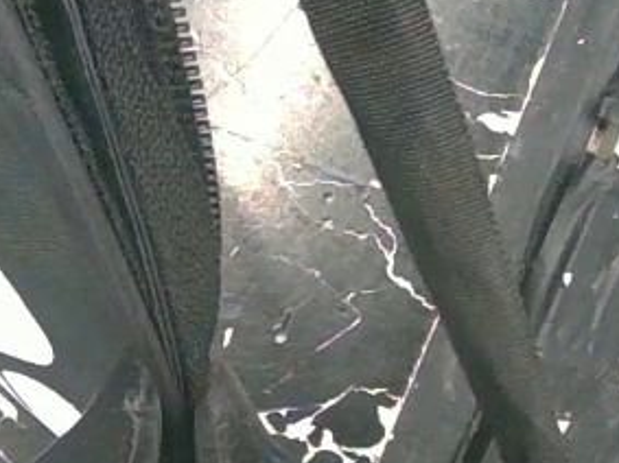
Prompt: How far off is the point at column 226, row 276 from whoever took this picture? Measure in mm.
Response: The point at column 226, row 276 sits about 289 mm away.

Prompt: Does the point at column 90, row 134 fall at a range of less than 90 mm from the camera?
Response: no

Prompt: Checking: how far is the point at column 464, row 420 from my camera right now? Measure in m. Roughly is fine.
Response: 0.33 m from the camera.

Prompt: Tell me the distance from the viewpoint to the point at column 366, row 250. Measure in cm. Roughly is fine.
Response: Around 30 cm.

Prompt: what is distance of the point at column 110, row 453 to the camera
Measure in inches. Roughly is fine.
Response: The depth is 4 in.

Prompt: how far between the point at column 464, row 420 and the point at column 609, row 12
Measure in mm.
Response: About 139 mm, straight-line.

